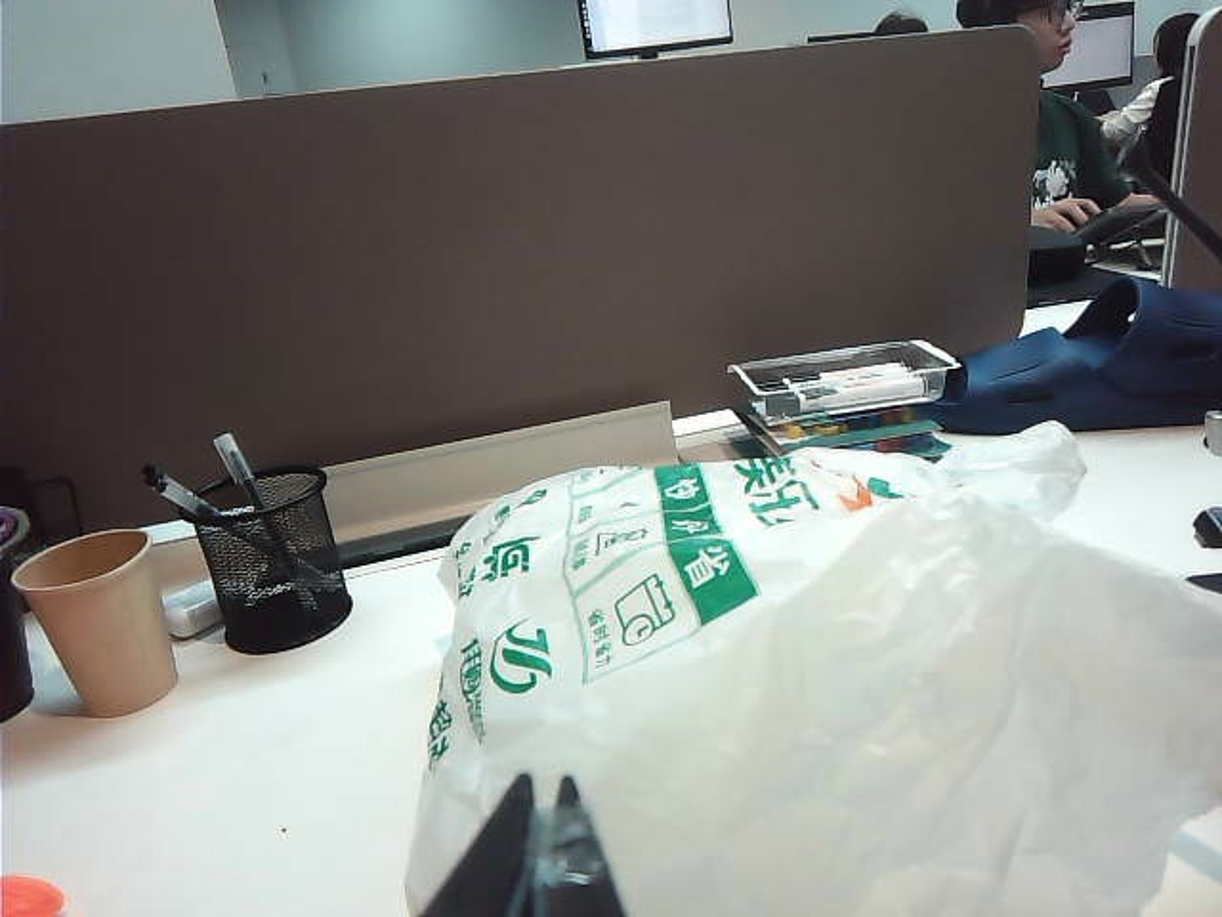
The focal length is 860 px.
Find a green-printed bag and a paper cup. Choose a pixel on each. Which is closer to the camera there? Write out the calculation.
Green-printed bag: at (821, 669), depth ≈ 27.1 cm
Paper cup: at (102, 616), depth ≈ 49.1 cm
Comparison: 27.1 < 49.1
Closer to the camera: green-printed bag
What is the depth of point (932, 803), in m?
0.280
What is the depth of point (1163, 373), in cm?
73.9
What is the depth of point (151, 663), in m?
0.521
